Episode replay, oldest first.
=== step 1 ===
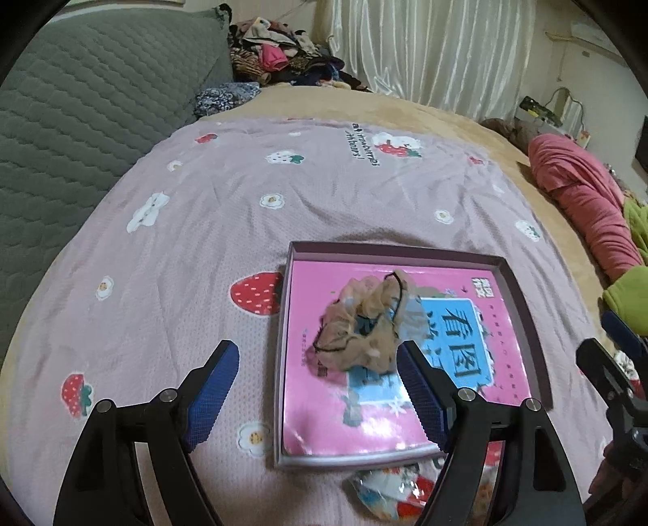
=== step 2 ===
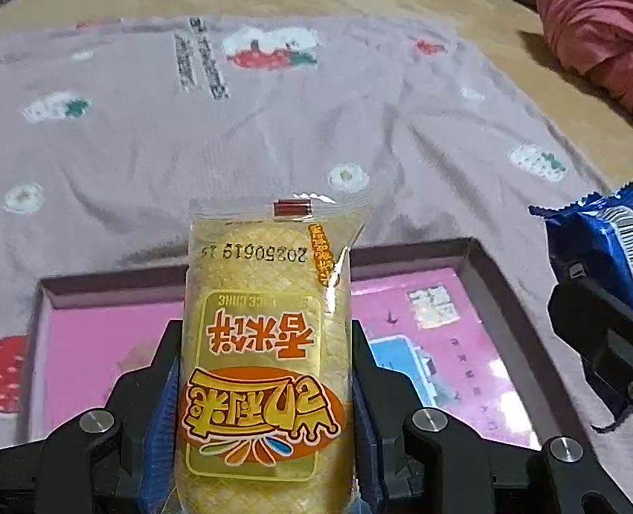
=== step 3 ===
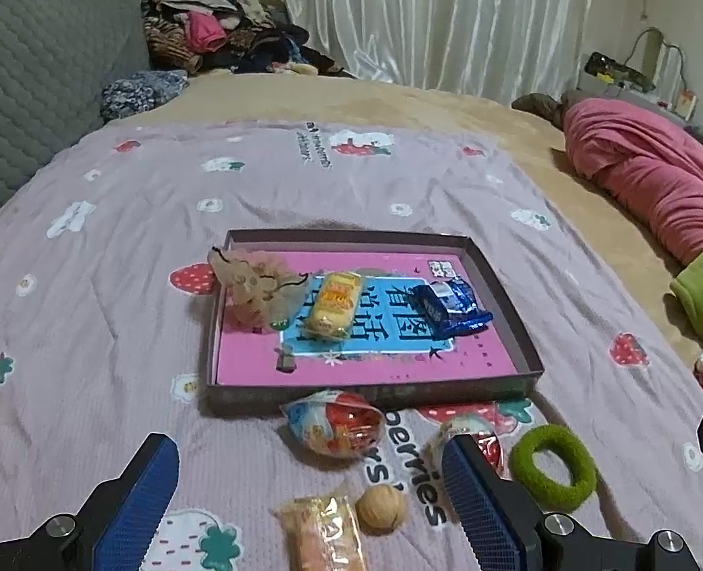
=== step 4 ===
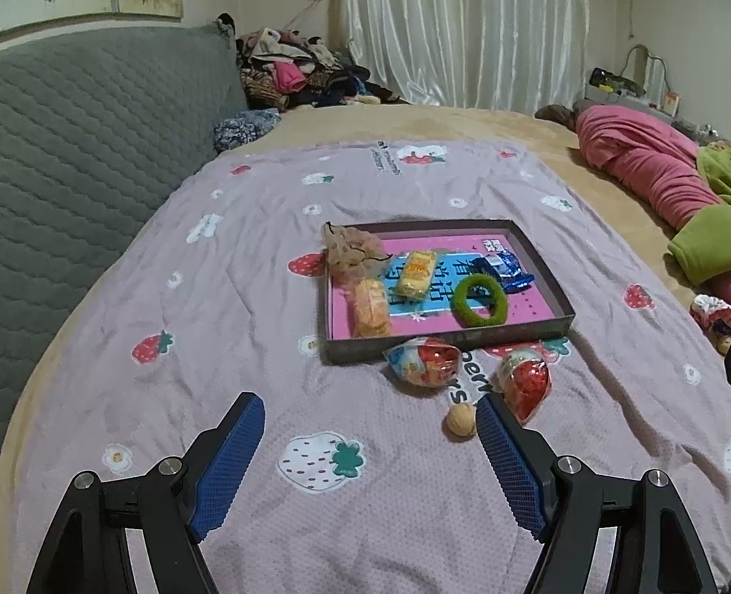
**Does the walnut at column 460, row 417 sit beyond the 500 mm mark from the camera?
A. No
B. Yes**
A

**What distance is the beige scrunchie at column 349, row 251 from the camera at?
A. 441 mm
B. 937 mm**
A

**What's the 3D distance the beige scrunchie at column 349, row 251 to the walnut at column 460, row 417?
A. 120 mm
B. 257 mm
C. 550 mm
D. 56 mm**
B

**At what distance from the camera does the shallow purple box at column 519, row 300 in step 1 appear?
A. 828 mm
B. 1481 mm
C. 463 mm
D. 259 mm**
D

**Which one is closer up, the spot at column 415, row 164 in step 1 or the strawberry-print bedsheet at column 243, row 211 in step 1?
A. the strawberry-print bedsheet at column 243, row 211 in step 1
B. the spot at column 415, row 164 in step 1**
A

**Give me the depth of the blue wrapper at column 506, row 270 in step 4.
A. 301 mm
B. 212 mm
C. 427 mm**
C

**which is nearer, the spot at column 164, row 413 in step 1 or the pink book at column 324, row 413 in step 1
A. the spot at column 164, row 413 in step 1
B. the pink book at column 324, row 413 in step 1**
A

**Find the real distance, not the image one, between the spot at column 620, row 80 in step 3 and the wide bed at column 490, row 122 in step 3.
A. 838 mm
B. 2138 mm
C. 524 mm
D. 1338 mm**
B

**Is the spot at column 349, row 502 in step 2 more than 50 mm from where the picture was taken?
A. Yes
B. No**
A

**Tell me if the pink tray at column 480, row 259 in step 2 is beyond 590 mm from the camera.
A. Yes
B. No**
B

